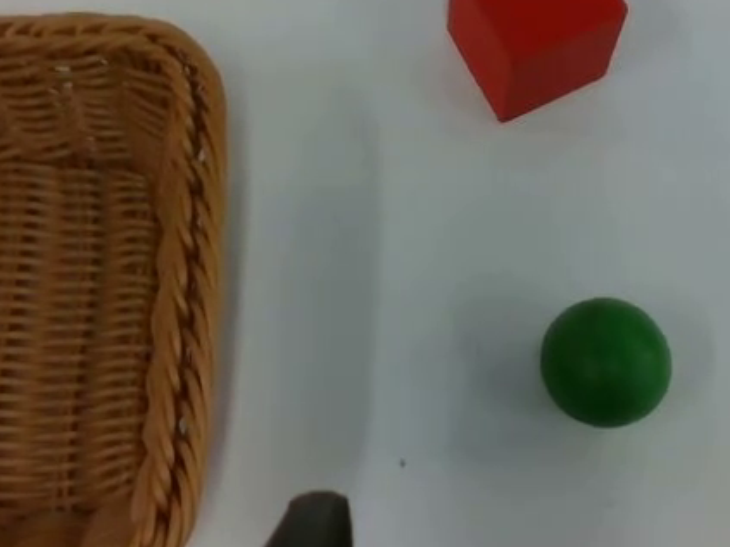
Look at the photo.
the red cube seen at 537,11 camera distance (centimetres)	37.8
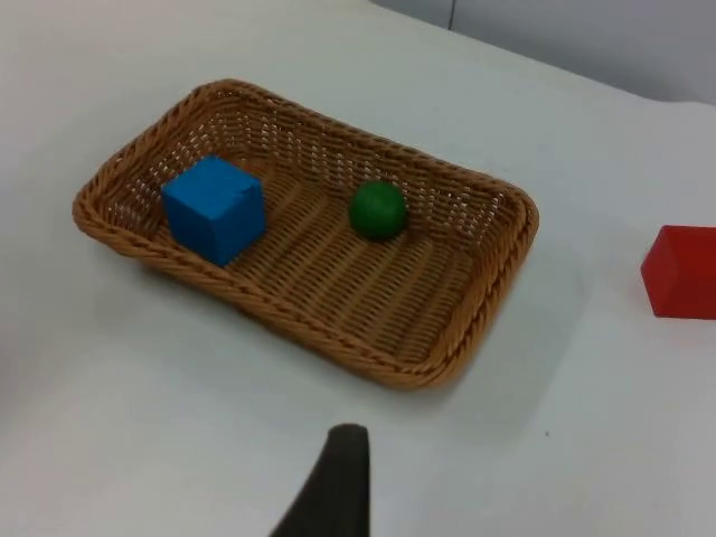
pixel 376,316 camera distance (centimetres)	47.7
